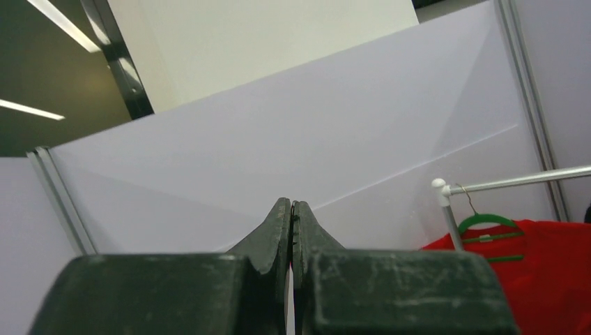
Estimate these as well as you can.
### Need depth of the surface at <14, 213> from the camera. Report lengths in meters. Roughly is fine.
0.55

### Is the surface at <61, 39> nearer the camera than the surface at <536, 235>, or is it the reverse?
surface at <536, 235>

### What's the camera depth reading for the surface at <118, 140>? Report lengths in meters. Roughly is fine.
0.67

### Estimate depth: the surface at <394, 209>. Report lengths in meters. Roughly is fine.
0.81

